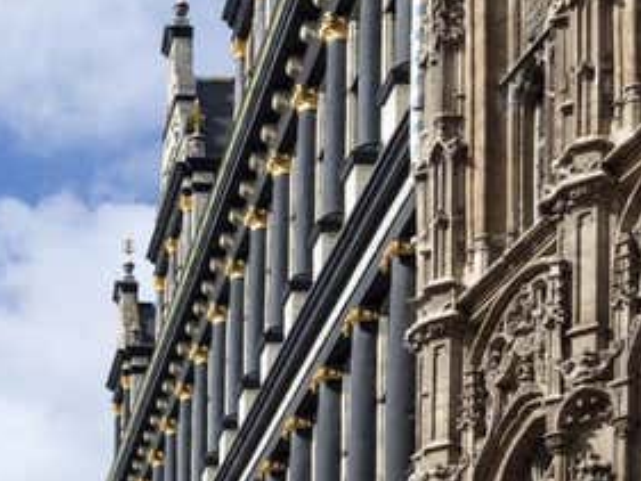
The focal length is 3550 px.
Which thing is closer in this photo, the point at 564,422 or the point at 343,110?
the point at 564,422

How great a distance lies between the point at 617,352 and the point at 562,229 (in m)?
1.83

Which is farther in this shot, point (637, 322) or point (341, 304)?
point (341, 304)

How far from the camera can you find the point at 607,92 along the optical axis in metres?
31.6

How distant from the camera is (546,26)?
34.1 m

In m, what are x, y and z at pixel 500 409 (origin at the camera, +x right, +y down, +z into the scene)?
(1.75, 1.64, 34.38)

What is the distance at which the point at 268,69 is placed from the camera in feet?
182

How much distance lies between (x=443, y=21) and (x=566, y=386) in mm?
6849

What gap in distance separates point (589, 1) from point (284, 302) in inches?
921

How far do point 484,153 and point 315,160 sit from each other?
1604cm

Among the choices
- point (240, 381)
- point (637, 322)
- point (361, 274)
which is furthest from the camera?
point (240, 381)

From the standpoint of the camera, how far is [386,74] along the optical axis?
44860 mm

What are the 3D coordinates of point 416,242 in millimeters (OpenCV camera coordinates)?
(1058, 25, 39164)

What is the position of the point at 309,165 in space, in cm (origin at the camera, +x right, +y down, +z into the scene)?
(-17, -112, 5282)

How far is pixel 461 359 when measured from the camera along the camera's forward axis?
3609 centimetres

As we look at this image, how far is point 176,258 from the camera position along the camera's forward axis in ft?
253

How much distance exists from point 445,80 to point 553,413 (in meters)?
6.32

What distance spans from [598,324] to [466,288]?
458cm

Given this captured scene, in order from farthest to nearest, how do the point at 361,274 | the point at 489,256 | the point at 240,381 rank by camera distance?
the point at 240,381 → the point at 361,274 → the point at 489,256

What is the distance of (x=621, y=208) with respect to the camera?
3123cm

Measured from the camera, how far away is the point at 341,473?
4849cm

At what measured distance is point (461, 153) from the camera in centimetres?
3669

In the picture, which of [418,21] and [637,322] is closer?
[637,322]
